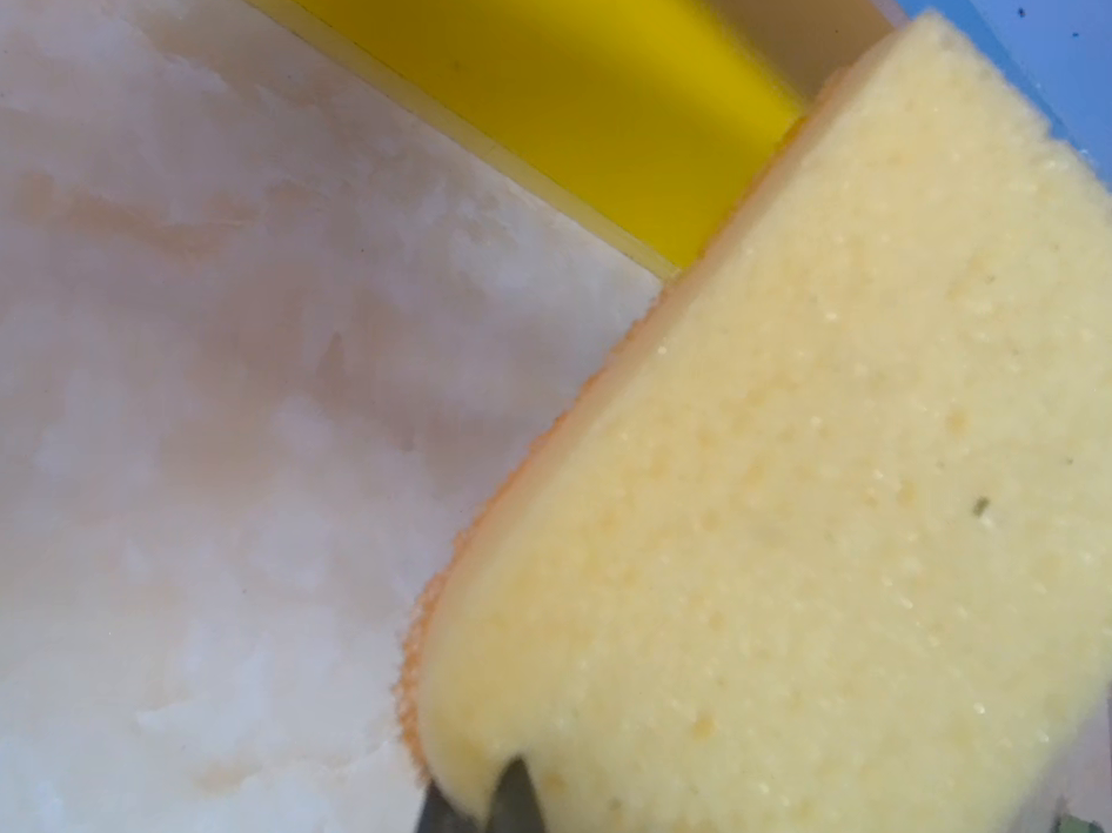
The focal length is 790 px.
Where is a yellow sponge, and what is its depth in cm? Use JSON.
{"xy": [839, 525], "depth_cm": 8.9}
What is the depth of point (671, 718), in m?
0.086
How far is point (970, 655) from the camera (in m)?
0.090
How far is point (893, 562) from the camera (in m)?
0.090
